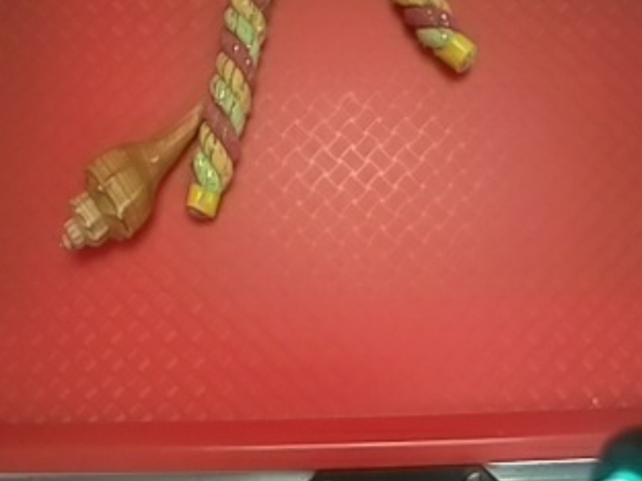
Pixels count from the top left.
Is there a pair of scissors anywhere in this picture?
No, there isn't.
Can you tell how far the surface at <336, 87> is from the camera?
302 millimeters.
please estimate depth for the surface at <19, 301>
291 millimeters.
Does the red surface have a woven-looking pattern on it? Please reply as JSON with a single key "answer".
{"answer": "yes"}
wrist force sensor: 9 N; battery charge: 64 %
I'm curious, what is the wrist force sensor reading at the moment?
The wrist force sensor reads 9 N.
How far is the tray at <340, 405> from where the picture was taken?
284 millimeters.
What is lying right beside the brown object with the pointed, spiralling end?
a twisted, multicoloured rope-like piece
